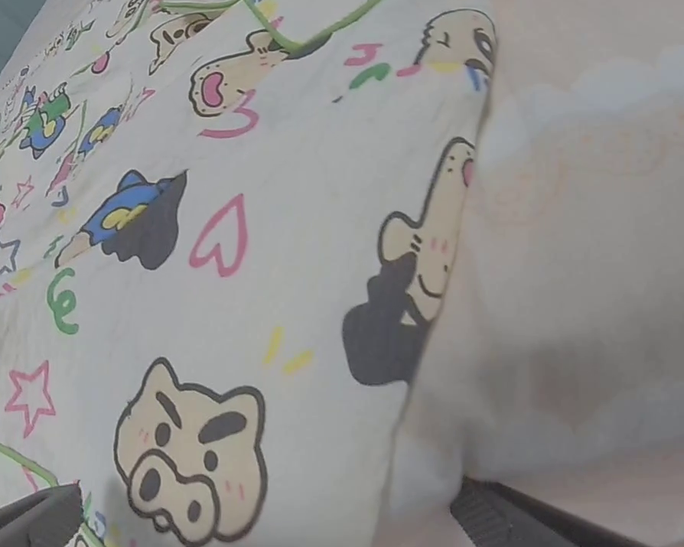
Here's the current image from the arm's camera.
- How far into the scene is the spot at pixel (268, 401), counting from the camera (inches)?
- 3.2 in.
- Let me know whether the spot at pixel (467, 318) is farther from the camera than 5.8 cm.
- Yep.
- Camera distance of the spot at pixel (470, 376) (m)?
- 0.076 m.
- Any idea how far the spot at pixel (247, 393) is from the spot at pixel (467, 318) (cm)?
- 4.9 cm.
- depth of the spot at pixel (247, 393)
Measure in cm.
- 8.3 cm.
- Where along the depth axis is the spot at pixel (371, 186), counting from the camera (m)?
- 0.087 m.
